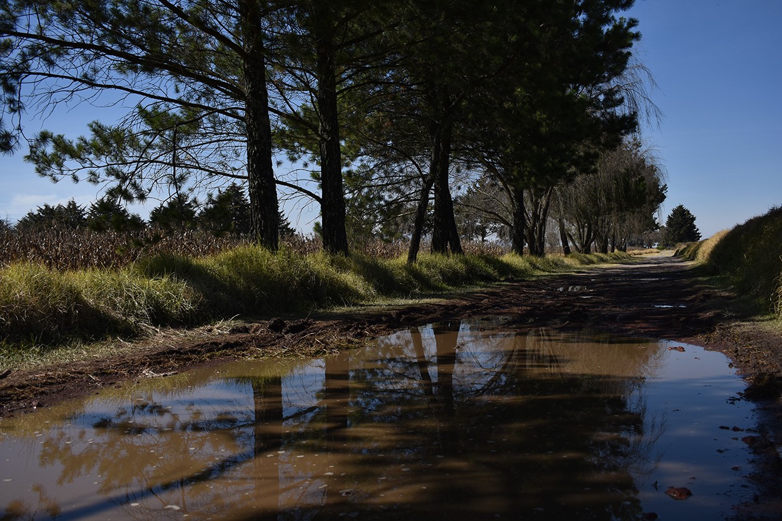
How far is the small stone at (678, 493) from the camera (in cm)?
289.0
